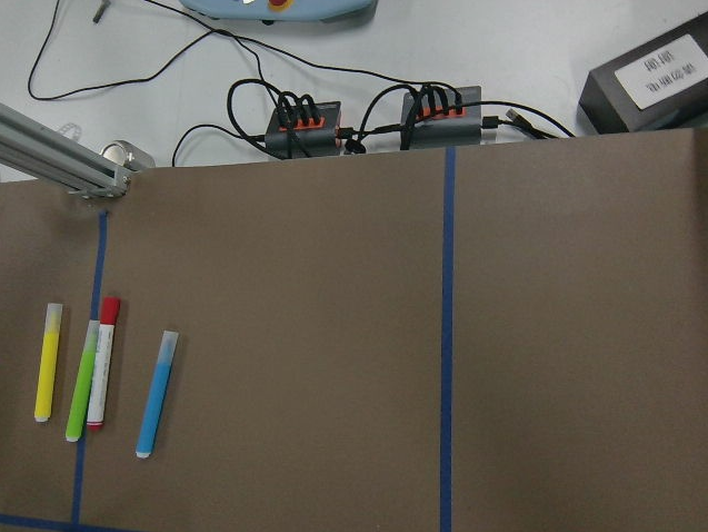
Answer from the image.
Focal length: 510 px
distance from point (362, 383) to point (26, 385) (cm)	40.0
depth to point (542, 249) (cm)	48.3
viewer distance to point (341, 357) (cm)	50.8
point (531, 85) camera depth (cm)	63.1
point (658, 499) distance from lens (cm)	41.7
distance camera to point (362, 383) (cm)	49.7
